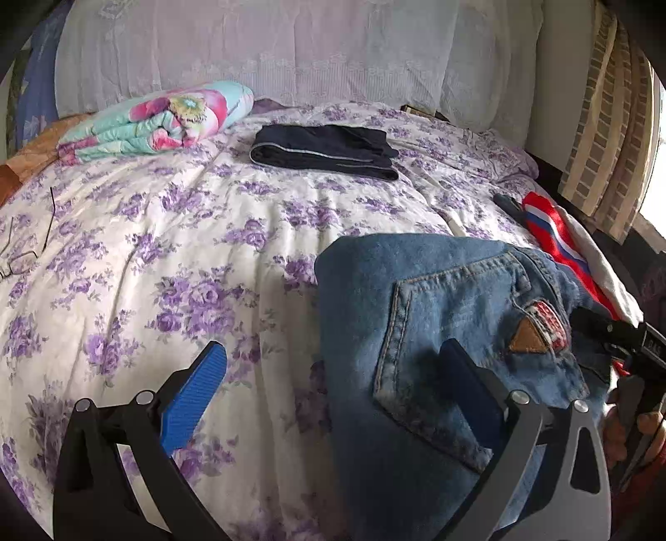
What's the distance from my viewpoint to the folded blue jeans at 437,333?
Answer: 10.8 cm
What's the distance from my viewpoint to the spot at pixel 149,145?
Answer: 33.6 cm
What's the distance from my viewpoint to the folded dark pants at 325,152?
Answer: 39.5 cm
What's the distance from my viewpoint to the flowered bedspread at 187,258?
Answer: 18.8 cm
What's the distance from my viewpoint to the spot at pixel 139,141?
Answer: 33.4 cm
